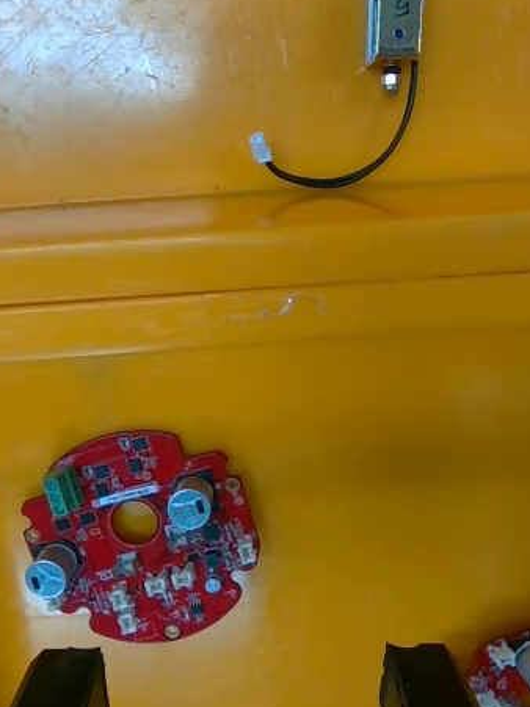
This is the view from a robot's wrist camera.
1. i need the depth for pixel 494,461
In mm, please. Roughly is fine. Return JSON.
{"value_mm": 249}
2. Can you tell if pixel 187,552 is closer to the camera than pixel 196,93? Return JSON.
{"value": false}
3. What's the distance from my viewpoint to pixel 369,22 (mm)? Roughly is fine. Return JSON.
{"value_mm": 192}
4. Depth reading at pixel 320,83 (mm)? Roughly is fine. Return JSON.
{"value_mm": 204}
